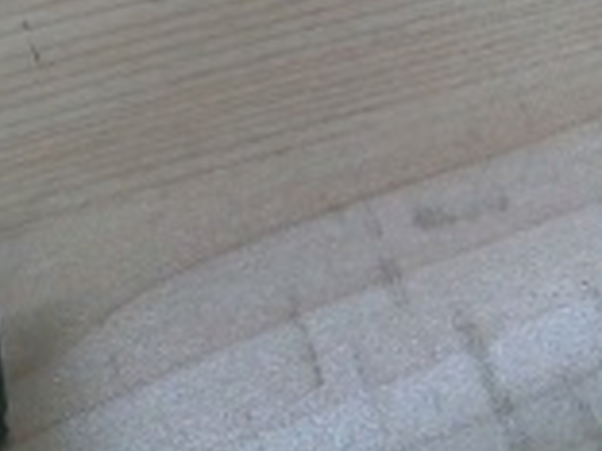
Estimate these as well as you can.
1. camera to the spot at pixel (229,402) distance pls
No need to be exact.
4 inches
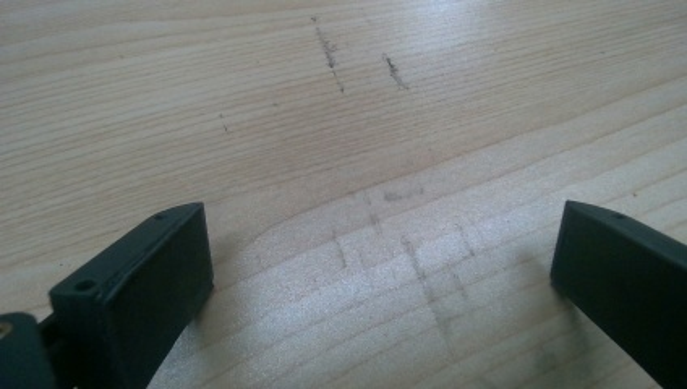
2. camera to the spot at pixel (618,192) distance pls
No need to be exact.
4 inches
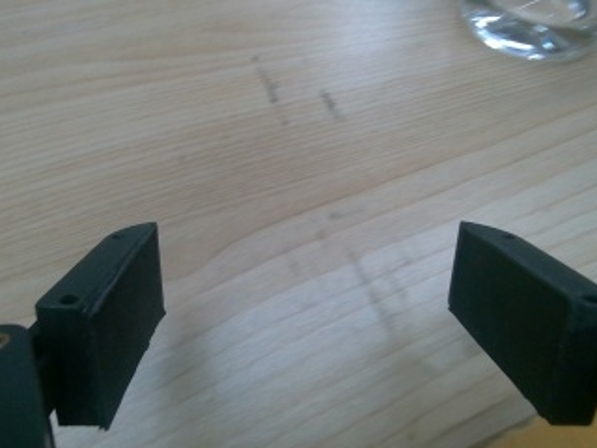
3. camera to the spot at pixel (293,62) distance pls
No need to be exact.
7 inches
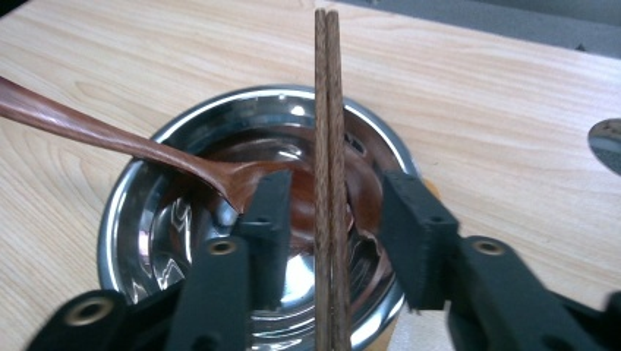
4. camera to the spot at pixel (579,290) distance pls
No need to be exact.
6 inches
